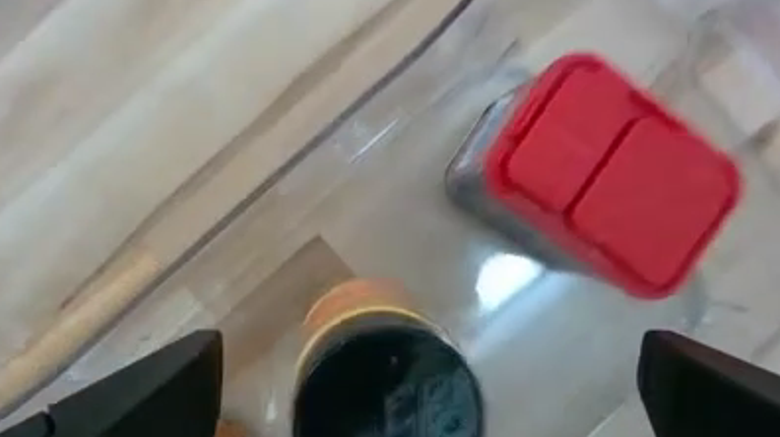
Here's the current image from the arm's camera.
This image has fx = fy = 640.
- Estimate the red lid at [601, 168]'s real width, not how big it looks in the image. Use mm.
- 65 mm.
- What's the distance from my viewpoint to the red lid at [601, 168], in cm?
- 17.4 cm.
